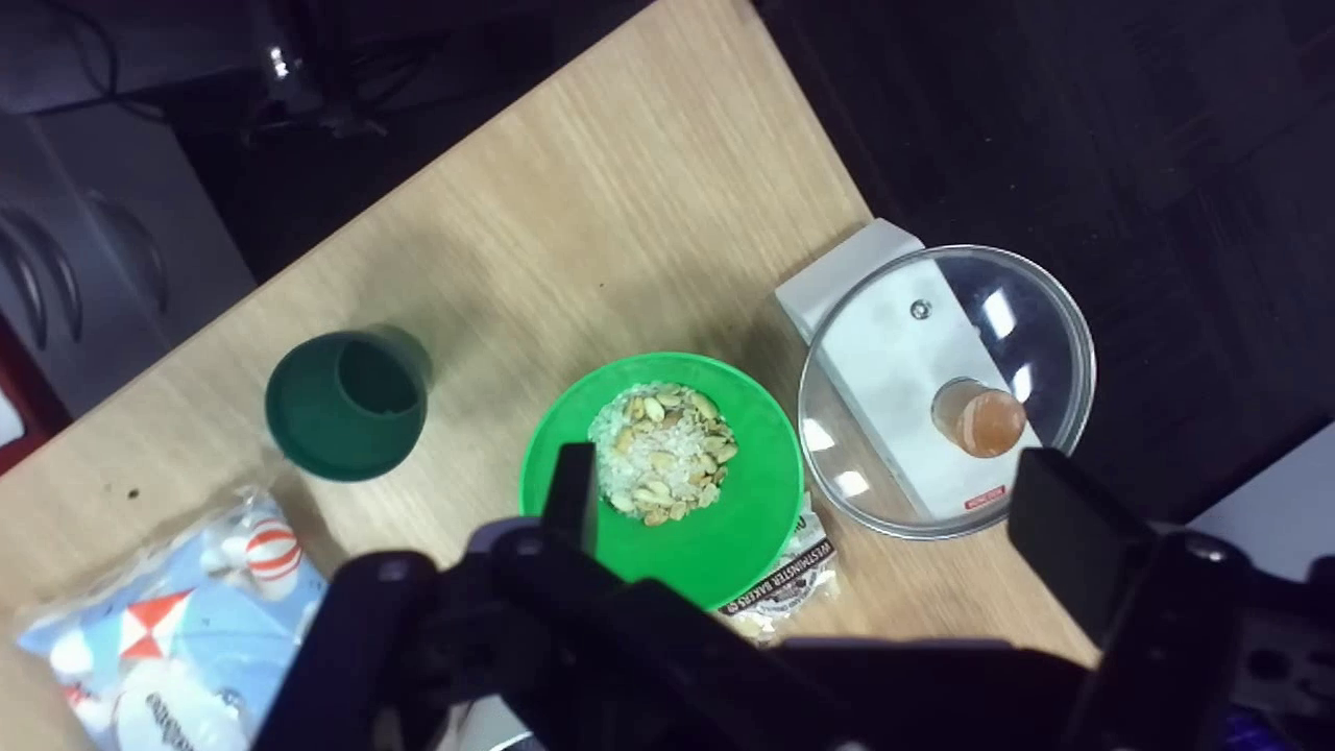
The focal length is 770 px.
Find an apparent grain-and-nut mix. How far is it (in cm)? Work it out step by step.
Pixel: (664, 453)
Edges: (630, 389), (692, 513)
Size in pixels = √((692 - 630)² + (513 - 389)²) = 139 px
Physical size ≈ 9.3 cm
Depth = focal length · physical size / size in pixels = 770 · 9.3 / 139 = 51.5 cm
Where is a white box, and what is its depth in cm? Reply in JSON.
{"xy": [844, 265], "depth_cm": 44.4}
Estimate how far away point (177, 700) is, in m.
0.41
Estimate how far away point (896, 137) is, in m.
1.33
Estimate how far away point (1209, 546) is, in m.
0.12
